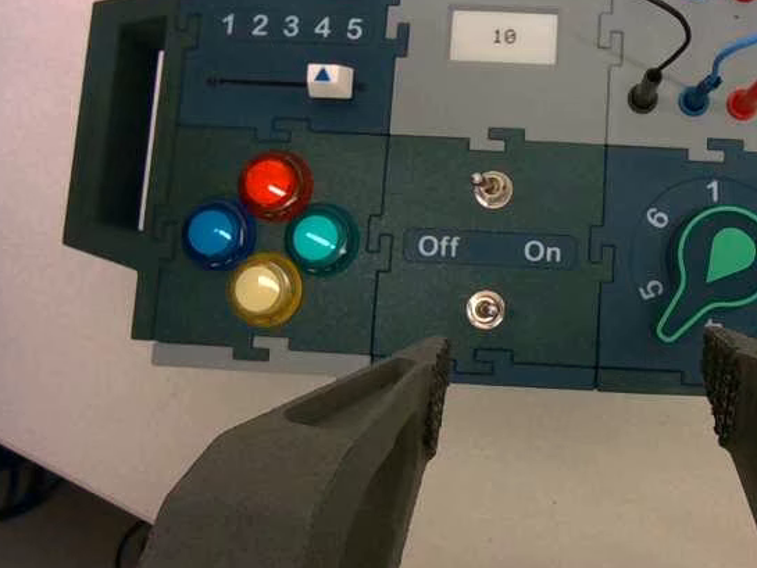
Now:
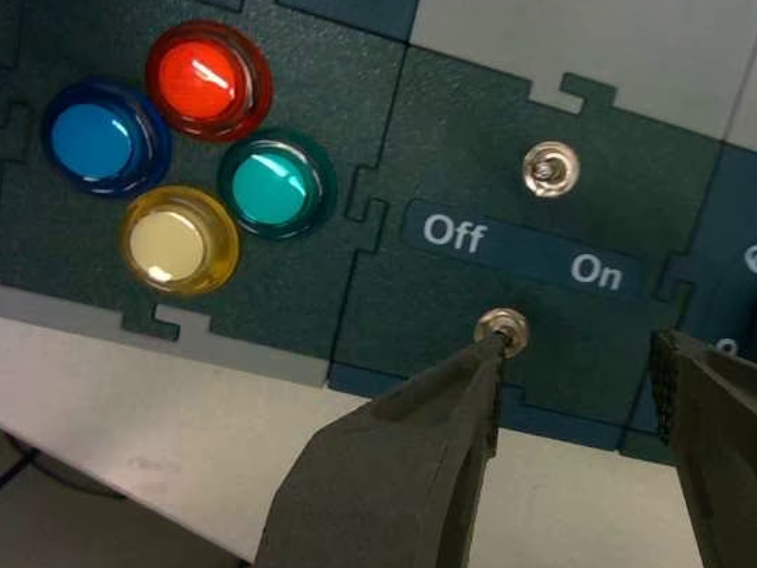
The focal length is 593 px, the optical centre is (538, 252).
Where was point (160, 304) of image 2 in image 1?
[255, 336]
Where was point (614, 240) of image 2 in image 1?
[549, 227]
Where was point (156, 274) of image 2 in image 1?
[251, 313]
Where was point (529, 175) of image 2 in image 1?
[480, 196]
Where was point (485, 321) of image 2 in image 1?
[472, 303]
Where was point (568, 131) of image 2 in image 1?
[500, 163]
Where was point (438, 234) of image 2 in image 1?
[428, 248]
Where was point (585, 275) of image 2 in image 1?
[535, 256]
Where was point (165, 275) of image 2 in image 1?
[257, 313]
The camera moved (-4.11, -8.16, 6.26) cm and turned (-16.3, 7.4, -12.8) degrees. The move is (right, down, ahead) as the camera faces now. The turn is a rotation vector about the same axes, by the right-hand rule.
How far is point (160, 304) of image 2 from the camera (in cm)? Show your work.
Match in image 1: (255, 336)
Lens distortion: small
With the camera's turn undone = (255, 336) rotated by (16.3, -7.4, 12.8) degrees = (155, 87)
Shift in y = 87 - 304 = -217 px
Pixels from centre = 87 - 252 = -165 px
Depth = (focal length * move down - pixels from centre * move ahead) / shift = (593 * (-8.16) - (-165) * 6.26) / (-217) = (-4838.88 - (-1032.9)) / (-217) = -3805.98 / (-217) = 17.5 cm
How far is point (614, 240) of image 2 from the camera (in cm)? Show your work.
Match in image 1: (549, 227)
Lens distortion: small
With the camera's turn undone = (549, 227) rotated by (16.3, -7.4, 12.8) degrees = (496, 46)
Shift in y = 46 - 240 = -194 px
Pixels from centre = 46 - 252 = -206 px
Depth = (focal length * move down - pixels from centre * move ahead) / shift = (593 * (-8.16) - (-206) * 6.26) / (-194) = (-4838.88 - (-1289.56)) / (-194) = -3549.32 / (-194) = 18.3 cm
